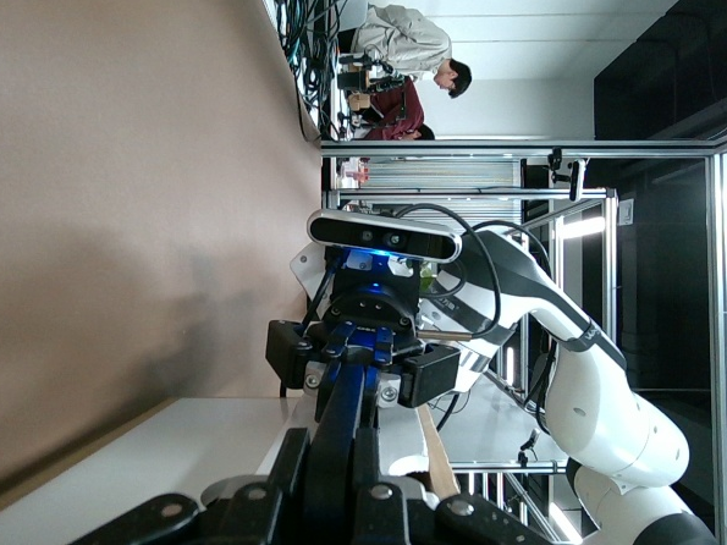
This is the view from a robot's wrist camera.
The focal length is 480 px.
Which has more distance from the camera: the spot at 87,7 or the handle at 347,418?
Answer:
spot at 87,7
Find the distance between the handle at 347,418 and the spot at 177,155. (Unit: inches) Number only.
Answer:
13.3
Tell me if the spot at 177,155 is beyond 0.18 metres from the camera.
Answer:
yes
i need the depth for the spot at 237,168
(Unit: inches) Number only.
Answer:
23.6
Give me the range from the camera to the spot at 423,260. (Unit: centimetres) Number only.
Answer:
32.8
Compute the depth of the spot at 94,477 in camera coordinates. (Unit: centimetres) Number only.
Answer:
23.7
